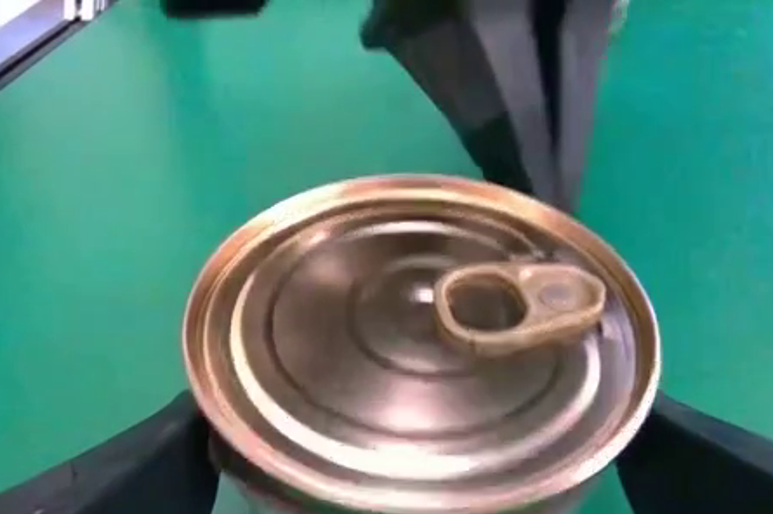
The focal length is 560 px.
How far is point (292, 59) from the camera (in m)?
0.31
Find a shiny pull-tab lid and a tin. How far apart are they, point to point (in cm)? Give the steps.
Shiny pull-tab lid: at (553, 294), depth ≈ 9.9 cm
Tin: at (421, 329), depth ≈ 9.9 cm
Difference across the image ≈ 2.4 cm
Depth difference = 9.9 − 9.9 = 0.0 cm
Total distance = √(difference across the image² + depth difference²) = √(2.4² + 0.0²) = 2.4 cm
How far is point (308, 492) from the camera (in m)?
0.08
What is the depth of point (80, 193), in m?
0.22
